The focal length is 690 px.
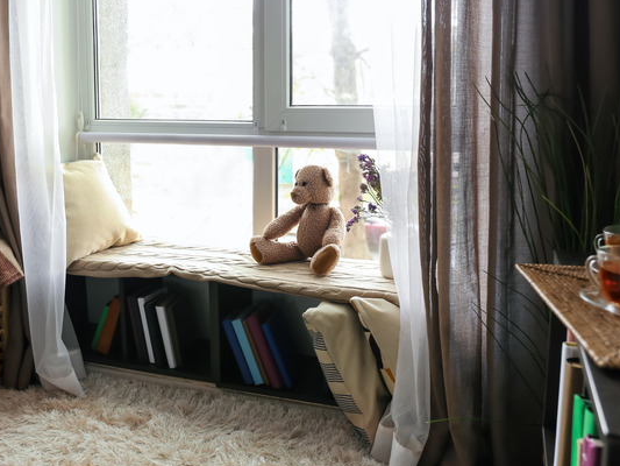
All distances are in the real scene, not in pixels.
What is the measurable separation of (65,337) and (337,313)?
3.32 feet

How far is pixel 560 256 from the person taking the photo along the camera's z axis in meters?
1.33

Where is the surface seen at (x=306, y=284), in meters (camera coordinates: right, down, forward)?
(-0.01, 0.15, 2.02)

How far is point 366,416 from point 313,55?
3.95ft

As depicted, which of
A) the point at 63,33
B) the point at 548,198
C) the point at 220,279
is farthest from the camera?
the point at 63,33

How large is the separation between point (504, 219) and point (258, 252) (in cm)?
85

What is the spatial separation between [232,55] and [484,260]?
4.14ft

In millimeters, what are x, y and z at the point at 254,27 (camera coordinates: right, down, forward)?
(-195, -716, 2392)

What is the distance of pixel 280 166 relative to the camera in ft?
8.15

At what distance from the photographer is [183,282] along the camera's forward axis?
2.50 metres

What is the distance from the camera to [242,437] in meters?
1.96

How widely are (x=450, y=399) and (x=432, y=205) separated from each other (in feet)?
1.58

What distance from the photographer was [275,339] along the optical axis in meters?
2.15

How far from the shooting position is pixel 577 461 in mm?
942

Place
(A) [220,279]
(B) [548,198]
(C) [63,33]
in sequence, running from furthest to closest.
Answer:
(C) [63,33] > (A) [220,279] > (B) [548,198]

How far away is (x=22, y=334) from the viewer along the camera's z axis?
7.49 feet

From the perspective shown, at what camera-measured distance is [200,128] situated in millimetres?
2538

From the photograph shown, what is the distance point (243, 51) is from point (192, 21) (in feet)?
0.80

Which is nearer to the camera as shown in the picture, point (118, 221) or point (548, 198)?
point (548, 198)

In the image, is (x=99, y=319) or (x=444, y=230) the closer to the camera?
(x=444, y=230)

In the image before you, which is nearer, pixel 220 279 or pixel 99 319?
pixel 220 279

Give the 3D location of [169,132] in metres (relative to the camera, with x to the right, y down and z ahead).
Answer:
(-0.53, -0.38, 2.58)

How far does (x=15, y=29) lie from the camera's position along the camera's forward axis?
2075 mm
